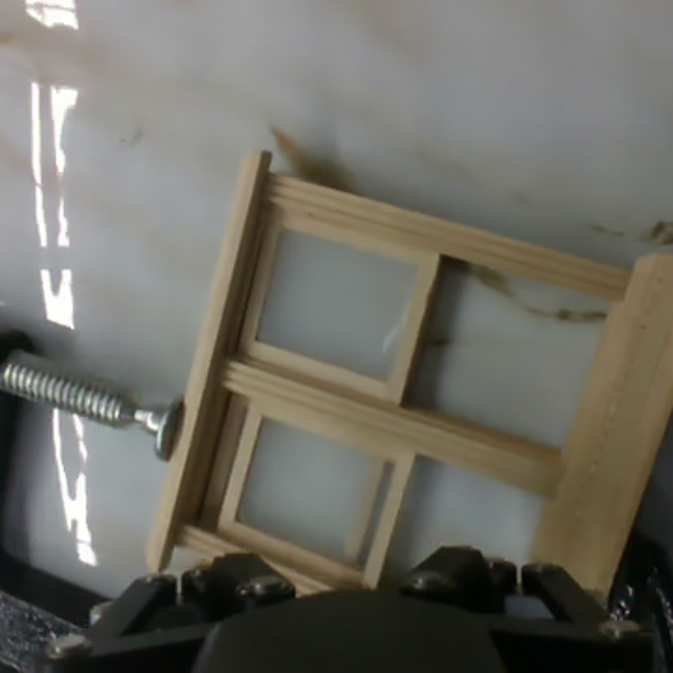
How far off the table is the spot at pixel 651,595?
0.018 m

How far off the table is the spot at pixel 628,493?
0.024 m

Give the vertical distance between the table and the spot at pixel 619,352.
0.015 m

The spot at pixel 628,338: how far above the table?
0.018 m

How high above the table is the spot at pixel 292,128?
0.000 m

